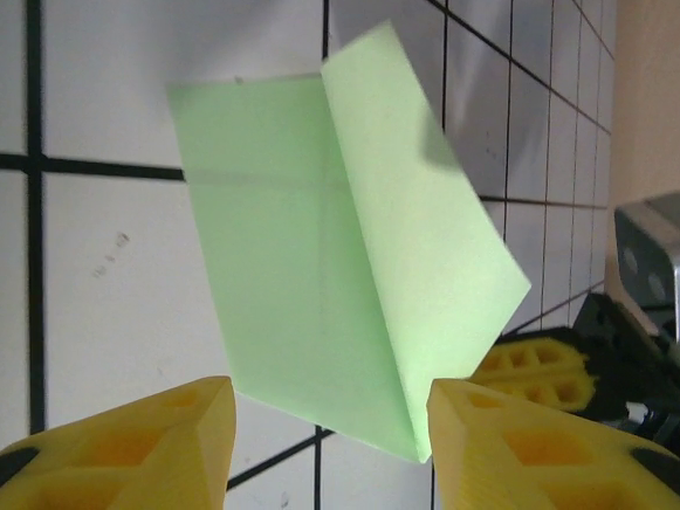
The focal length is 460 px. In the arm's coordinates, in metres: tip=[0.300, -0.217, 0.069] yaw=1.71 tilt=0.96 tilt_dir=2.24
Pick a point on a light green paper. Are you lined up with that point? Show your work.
Light green paper: pixel (321, 282)
Spot straight below the gripper: (165, 347)
Error right in the picture ≈ 0.067 m
Error up in the picture ≈ 0.012 m
Picture right, in the arm's axes = (cos(yaw), sin(yaw)) = (cos(1.71), sin(1.71)) = (-0.139, 0.990)
Picture up, in the arm's axes = (-sin(yaw), cos(yaw)) = (-0.990, -0.139)
Move = error right × picture right + error up × picture up = 0.067 × (-0.139, 0.990) + 0.012 × (-0.990, -0.139) = (-0.021, 0.065) m
Goal = tip + move = (0.300, -0.217) + (-0.021, 0.065) = (0.279, -0.152) m
Length of the move = √((-0.021)² + 0.065²) = 0.068 m
Lined up (within 0.02 m)? 0.068 ≥ 0.02, so no
